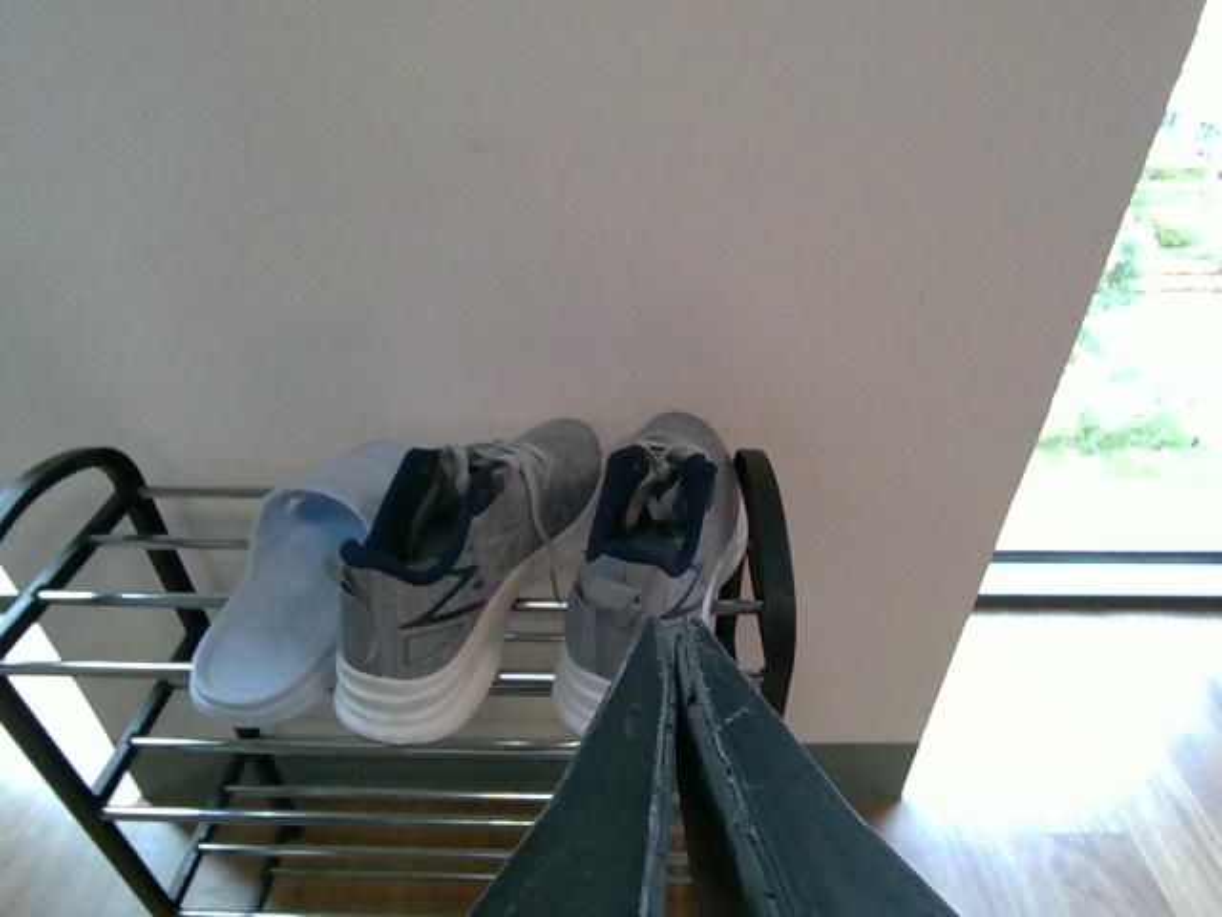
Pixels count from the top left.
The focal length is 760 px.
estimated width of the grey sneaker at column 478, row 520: 9.3 cm.
